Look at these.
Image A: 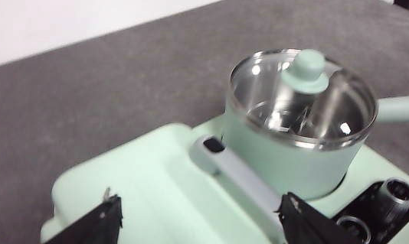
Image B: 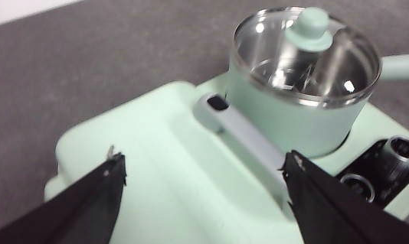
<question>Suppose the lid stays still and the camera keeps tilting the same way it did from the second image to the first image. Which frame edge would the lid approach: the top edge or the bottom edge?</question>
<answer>the bottom edge</answer>
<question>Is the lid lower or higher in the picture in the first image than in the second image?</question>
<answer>lower</answer>
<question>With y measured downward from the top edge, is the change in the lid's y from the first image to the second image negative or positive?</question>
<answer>negative</answer>
